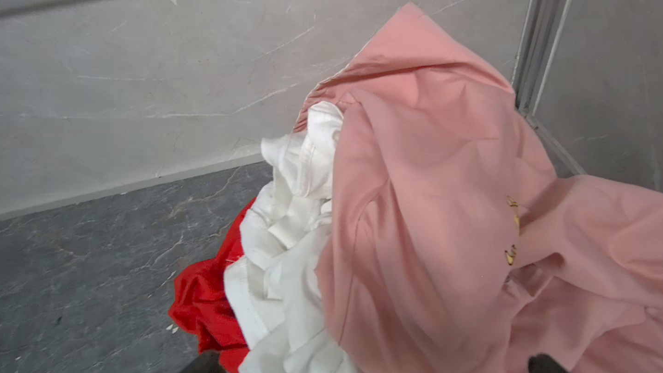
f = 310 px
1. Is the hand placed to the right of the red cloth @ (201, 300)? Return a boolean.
true
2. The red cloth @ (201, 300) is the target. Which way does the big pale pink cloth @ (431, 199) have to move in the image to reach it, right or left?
left
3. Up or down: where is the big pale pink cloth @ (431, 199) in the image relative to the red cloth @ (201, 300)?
up
